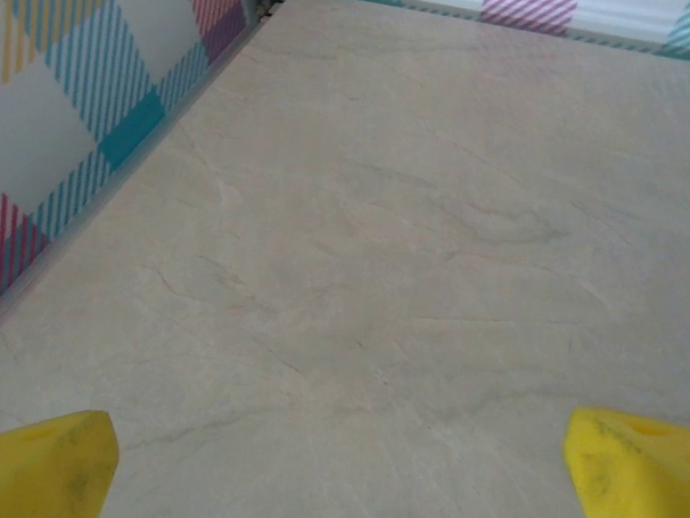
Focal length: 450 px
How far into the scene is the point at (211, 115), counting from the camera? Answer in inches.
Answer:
15.3 in from the camera.
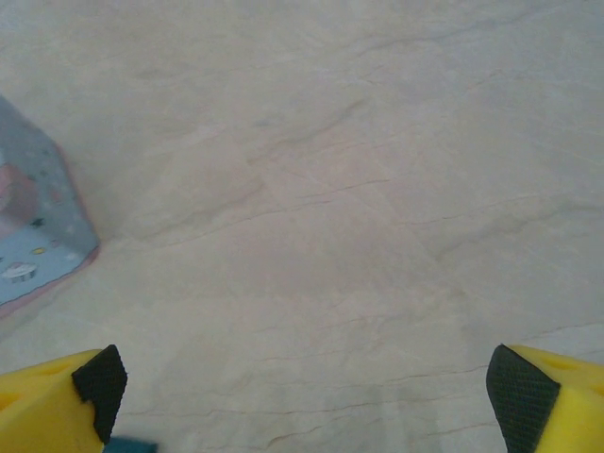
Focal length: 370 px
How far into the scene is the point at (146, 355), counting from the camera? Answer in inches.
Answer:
8.3 in from the camera.
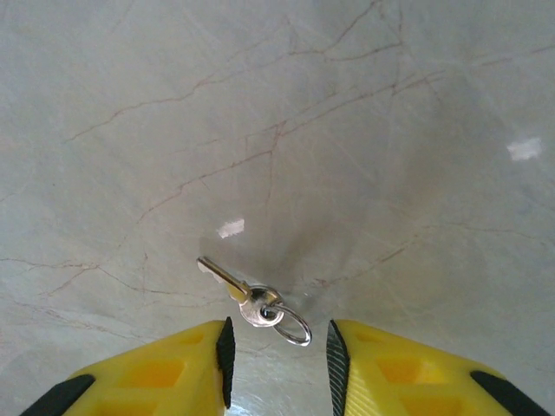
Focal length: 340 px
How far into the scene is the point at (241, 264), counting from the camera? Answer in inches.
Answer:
3.9 in from the camera.
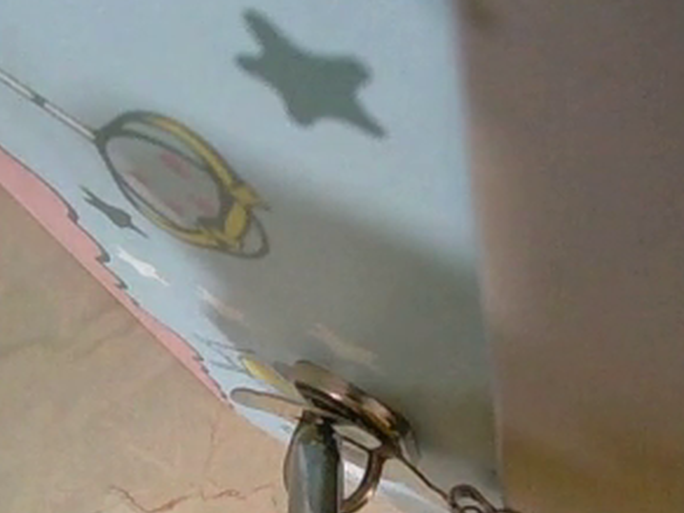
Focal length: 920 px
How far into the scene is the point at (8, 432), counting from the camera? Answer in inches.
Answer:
4.4 in from the camera.
